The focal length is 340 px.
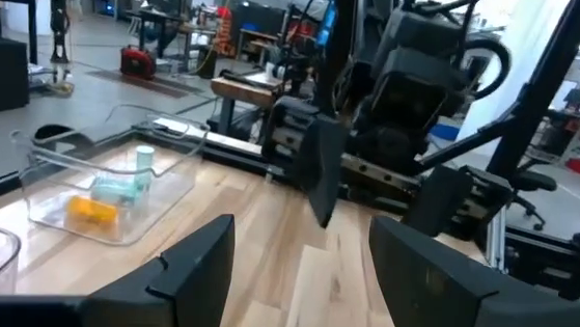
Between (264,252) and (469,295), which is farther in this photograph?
(264,252)

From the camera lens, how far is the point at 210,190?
0.601 metres

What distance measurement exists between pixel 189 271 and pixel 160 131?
2.417ft

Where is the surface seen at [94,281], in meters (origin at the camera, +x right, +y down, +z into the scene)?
(-0.209, 0.127, 0.346)

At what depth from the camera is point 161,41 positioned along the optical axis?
5.164 meters

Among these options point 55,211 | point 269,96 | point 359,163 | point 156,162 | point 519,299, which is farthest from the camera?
point 269,96

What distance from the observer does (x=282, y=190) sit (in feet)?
2.216

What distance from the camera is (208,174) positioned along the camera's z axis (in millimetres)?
660

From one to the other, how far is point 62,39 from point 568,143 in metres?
6.545

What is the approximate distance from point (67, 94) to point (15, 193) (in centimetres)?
394.1

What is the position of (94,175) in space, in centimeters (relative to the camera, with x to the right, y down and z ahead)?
(-21.7, 1.4, 36.4)

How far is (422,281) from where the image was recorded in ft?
0.251

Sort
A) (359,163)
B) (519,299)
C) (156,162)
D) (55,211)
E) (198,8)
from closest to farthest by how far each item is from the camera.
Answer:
(519,299)
(359,163)
(55,211)
(156,162)
(198,8)

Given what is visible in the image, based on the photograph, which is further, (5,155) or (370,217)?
(5,155)

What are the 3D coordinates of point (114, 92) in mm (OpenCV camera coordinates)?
(-2210, -888, 4158)

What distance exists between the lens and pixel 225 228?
92 millimetres

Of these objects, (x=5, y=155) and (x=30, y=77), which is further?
(x=30, y=77)

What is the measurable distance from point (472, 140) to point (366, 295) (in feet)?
1.211

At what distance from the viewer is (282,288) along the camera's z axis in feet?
1.347

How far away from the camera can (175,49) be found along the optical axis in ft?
17.585

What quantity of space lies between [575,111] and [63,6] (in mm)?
6402

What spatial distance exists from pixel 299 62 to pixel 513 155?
1.294 metres

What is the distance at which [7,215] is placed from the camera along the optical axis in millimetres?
404
